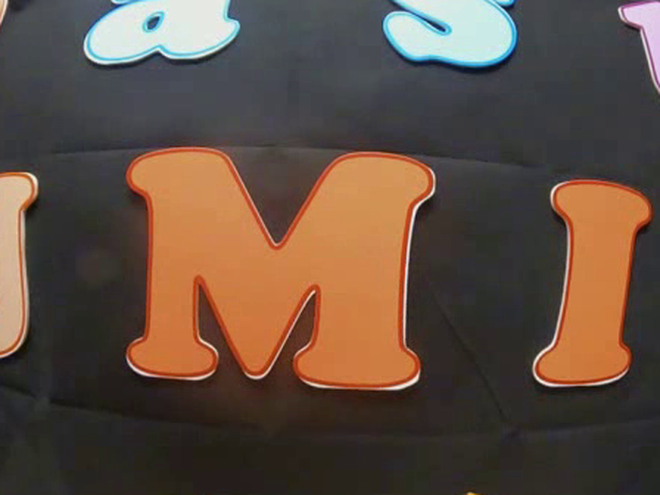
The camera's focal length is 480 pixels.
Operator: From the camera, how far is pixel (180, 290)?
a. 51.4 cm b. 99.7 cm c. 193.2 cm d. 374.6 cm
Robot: a.
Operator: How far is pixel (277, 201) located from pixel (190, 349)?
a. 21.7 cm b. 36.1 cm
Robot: a.
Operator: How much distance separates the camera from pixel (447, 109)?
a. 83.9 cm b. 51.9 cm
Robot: b.
